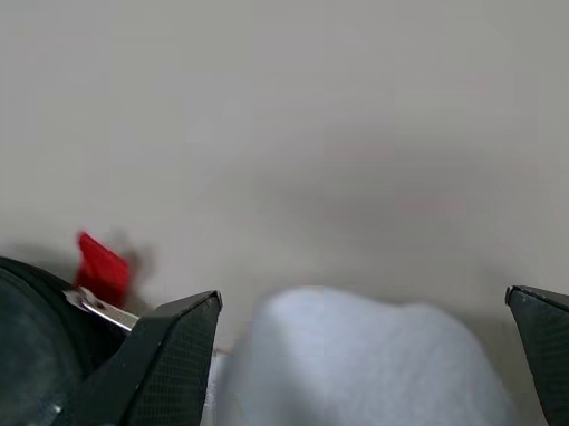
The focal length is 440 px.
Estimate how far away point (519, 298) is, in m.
0.098
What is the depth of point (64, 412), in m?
0.060
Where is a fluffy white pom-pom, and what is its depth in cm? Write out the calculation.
Pixel: (363, 406)
Endpoints: (213, 408), (513, 412)
Size in the image = sqrt((513 - 213)**2 + (412 - 408)**2) = 300 px
Real size ~ 6.6 cm
Distance from the camera = focal length * real size / size in the image = 440 * 6.6 / 300 = 9.7 cm
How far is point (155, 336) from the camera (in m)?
0.074
